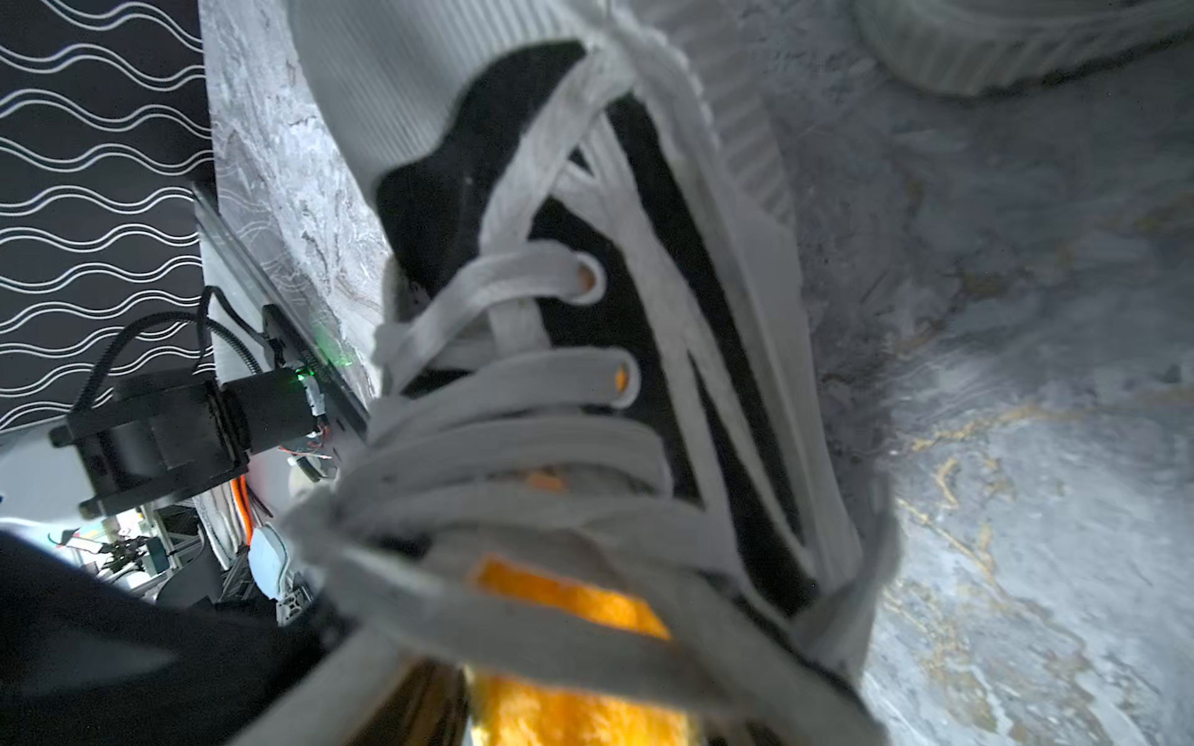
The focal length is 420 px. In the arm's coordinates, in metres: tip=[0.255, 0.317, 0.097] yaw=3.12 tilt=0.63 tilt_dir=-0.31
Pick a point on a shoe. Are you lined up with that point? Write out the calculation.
Shoe: pixel (499, 122)
Spot straight below the gripper: (711, 445)
Offset right in the image ≈ -0.012 m
Offset up in the image ≈ 0.091 m
Image right, in the arm's axes = (cos(yaw), sin(yaw)) = (cos(3.12), sin(3.12)) = (-1.000, 0.022)
Image up, in the arm's axes = (-sin(yaw), cos(yaw)) = (-0.022, -1.000)
Move = offset right × image right + offset up × image up = -0.012 × (-1.000, 0.022) + 0.091 × (-0.022, -1.000) = (0.010, -0.091) m
New position = tip + move = (0.255, 0.317) + (0.010, -0.091) = (0.265, 0.226) m
Length of the move = √(0.010² + (-0.091)²) = 0.092 m
Lined up (within 0.02 m)? 0.092 ≥ 0.02, so no
